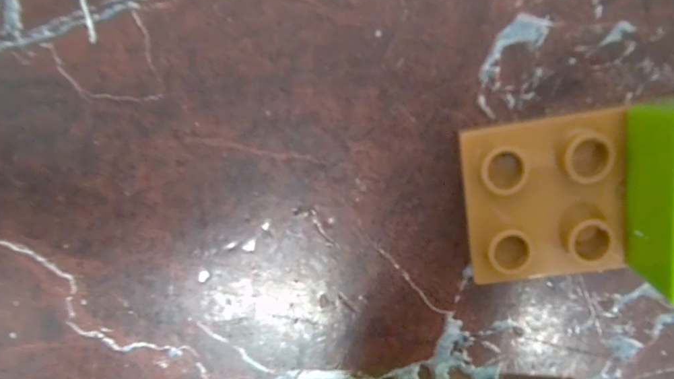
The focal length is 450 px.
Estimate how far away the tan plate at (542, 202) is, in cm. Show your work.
Real size ≈ 3.1 cm
Edges: (542, 118), (559, 275)
Size in pixels = √((559 - 542)² + (275 - 118)²) = 158 px
Depth = focal length · real size / size in pixels = 450 · 3.1 / 158 = 8.8 cm
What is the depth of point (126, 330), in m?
0.12
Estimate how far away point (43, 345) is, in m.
0.13
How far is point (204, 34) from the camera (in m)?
0.10
